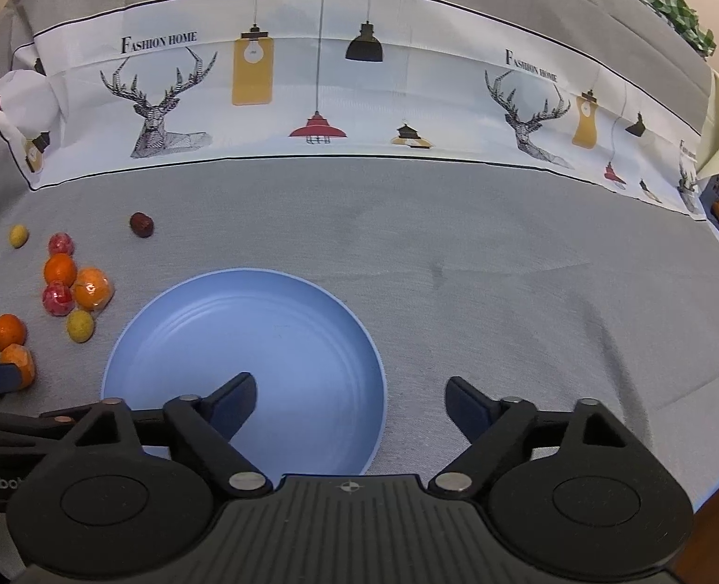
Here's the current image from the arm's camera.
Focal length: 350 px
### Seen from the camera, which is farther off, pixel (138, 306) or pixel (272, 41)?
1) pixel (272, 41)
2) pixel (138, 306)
1

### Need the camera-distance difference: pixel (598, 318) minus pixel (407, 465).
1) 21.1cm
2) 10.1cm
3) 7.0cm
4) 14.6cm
2

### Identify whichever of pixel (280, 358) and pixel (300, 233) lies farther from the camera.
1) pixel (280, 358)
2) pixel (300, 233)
2

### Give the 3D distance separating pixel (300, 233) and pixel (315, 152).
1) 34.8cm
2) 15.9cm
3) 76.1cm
2

